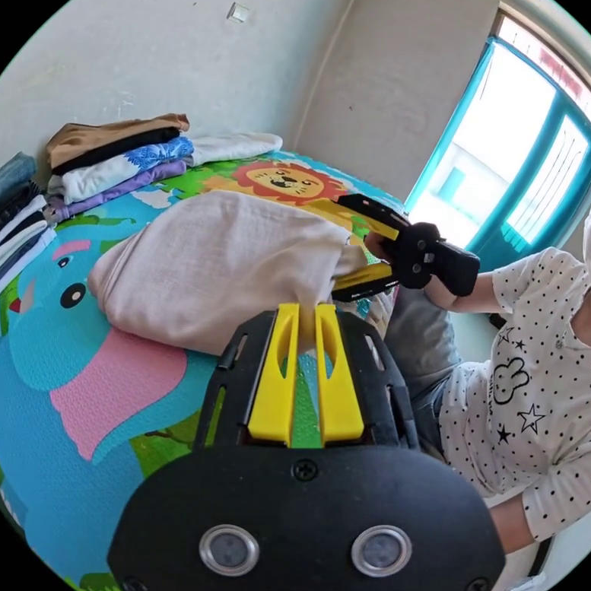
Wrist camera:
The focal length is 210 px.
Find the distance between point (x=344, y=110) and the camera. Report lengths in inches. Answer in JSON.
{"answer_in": 53.1}

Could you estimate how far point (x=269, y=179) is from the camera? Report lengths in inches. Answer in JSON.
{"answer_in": 22.7}

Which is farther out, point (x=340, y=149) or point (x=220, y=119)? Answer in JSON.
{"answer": "point (x=340, y=149)"}

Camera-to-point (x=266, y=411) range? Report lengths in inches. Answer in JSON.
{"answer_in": 2.6}

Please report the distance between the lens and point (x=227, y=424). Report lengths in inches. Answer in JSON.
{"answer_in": 2.4}

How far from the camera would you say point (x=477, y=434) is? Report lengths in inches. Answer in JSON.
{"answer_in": 9.6}

